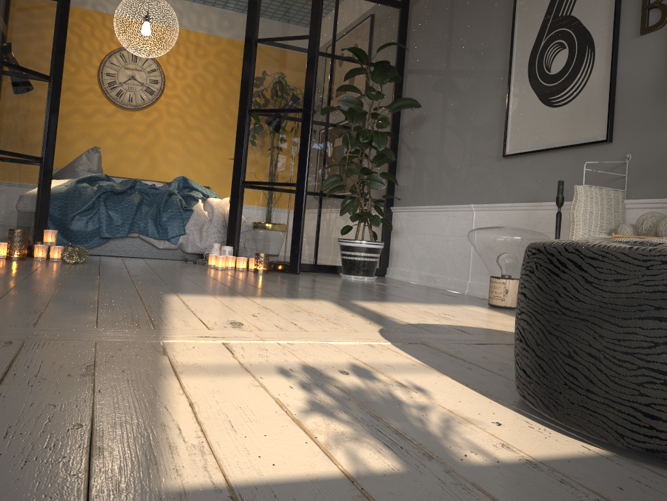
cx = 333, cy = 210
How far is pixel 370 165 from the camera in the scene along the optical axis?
193 inches

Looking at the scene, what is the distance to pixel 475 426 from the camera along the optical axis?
1.01 m

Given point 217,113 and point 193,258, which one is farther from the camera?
point 217,113

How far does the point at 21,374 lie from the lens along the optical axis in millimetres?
1106

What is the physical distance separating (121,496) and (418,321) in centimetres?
174

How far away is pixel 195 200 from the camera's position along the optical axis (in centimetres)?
493

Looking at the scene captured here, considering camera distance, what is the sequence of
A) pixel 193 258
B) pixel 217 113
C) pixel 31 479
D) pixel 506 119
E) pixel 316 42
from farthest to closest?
pixel 217 113 → pixel 193 258 → pixel 316 42 → pixel 506 119 → pixel 31 479

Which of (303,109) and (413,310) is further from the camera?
(303,109)

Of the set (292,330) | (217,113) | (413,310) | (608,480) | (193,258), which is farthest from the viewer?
(217,113)

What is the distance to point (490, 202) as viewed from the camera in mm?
3716

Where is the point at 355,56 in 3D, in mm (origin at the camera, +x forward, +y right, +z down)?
(4370, 170, -1171)

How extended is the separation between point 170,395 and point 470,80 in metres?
3.49

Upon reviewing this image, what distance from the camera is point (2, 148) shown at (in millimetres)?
3633

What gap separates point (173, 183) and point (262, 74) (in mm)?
1433

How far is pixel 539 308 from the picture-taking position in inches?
42.4

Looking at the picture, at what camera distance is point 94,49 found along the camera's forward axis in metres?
6.55

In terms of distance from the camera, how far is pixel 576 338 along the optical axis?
3.20 feet

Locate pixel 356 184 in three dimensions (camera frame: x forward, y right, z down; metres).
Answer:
(4.28, 0.17, -0.20)

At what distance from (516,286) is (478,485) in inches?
95.1

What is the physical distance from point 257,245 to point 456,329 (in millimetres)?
2405

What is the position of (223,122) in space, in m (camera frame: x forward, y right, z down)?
(7.09, -1.35, -1.08)

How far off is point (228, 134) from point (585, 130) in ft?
16.1

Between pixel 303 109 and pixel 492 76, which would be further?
pixel 303 109
